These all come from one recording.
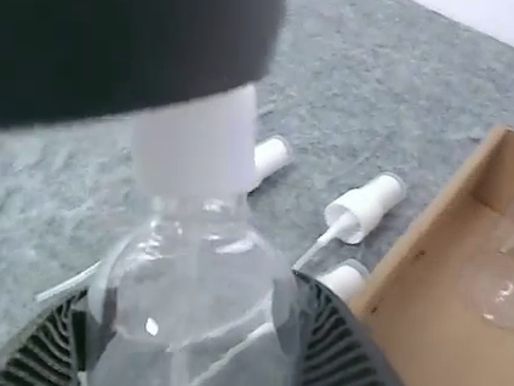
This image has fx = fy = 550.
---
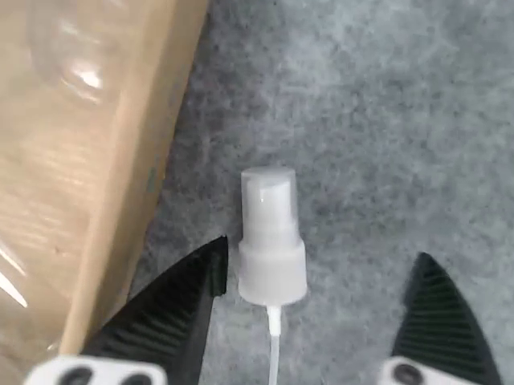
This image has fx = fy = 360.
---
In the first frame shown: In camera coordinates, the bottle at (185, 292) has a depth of 11 centimetres.
